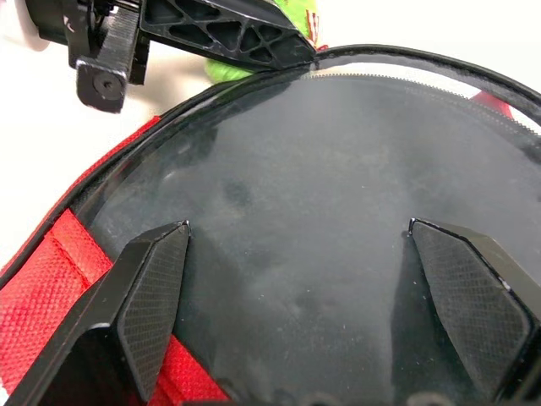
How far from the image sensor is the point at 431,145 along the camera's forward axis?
12.3cm

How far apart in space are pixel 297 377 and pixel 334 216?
0.161ft

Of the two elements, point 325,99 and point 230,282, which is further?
point 325,99

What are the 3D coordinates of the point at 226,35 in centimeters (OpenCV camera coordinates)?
(-1.6, -6.7, 13.2)

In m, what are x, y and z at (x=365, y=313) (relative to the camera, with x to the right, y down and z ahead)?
(0.027, 0.030, 0.091)

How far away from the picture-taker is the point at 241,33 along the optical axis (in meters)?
0.130

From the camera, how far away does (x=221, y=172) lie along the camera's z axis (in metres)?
0.119

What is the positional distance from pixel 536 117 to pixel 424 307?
97mm

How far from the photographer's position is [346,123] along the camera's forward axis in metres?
0.129

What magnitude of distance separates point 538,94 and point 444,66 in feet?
0.123

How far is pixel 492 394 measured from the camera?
0.064 metres

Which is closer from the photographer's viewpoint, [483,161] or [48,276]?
[48,276]

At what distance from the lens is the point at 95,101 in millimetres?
106

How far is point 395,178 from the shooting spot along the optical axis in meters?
0.117

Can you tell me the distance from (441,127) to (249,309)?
0.327ft

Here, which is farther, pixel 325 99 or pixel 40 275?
pixel 325 99

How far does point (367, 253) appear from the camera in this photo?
10.1 cm

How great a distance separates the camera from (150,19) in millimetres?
121

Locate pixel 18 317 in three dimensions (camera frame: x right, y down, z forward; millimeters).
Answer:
(-60, 28, 80)

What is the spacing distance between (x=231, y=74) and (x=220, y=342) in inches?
4.30

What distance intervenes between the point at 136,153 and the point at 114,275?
6.2 cm
